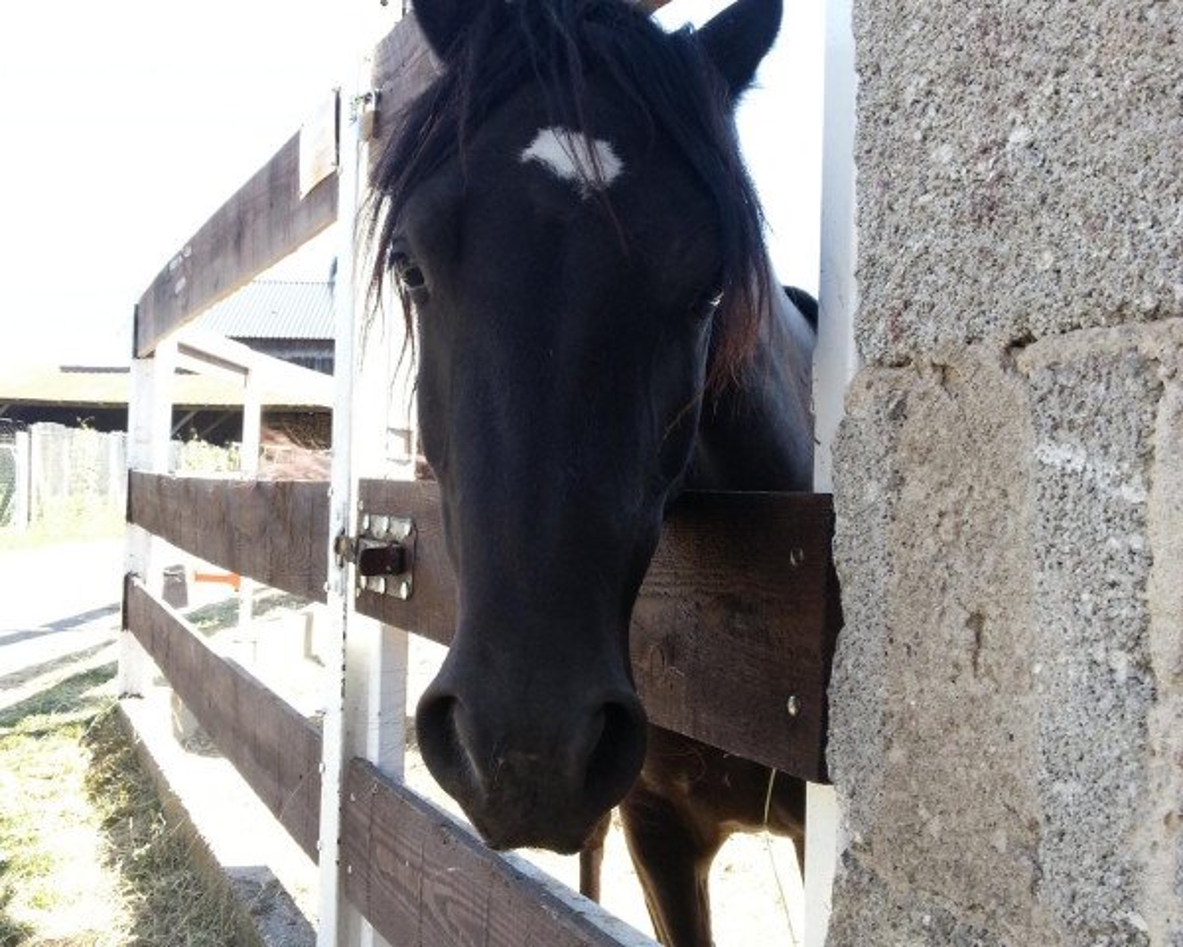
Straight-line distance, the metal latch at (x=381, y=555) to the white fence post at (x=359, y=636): 16 centimetres.
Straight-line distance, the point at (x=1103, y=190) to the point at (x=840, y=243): 25 centimetres.
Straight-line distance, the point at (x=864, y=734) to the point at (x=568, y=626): 25 centimetres.
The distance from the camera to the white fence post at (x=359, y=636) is 196 centimetres.
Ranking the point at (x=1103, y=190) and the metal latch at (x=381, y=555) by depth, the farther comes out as the metal latch at (x=381, y=555).
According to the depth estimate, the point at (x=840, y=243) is 132 centimetres from the camera.
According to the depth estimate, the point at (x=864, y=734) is 126 centimetres from the camera.
